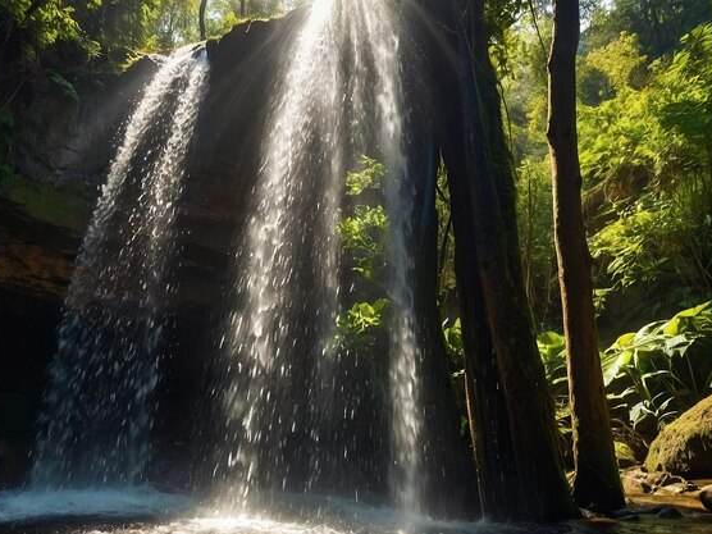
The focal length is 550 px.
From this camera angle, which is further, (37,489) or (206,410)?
(206,410)

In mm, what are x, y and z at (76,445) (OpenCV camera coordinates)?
(-4427, 2815, 8572)

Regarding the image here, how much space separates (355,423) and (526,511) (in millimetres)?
2782

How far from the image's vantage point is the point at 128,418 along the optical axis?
9.06 m

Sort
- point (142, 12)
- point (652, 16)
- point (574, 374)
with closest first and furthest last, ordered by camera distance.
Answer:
point (574, 374) → point (142, 12) → point (652, 16)

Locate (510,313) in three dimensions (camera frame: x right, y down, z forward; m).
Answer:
(1.33, 0.40, 4.75)

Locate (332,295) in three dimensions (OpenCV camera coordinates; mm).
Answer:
(-339, 400, 7788)

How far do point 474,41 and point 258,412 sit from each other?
5.37m

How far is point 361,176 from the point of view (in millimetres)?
5827

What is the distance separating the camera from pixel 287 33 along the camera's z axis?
912 cm

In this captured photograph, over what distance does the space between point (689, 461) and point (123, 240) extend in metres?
8.15

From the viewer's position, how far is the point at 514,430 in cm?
451

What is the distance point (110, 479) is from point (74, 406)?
5.10 ft

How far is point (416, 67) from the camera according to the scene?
649cm

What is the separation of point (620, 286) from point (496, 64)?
4.79m

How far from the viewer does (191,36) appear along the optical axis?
22.6 metres

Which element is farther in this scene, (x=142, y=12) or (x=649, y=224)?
(x=142, y=12)

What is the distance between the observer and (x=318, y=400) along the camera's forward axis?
7.35 m

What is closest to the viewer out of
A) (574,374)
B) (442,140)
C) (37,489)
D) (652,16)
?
(574,374)

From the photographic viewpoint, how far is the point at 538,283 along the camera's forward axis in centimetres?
1183

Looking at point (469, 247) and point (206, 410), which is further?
point (206, 410)

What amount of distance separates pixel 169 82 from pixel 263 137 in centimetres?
235

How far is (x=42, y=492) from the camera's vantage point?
6.64 metres
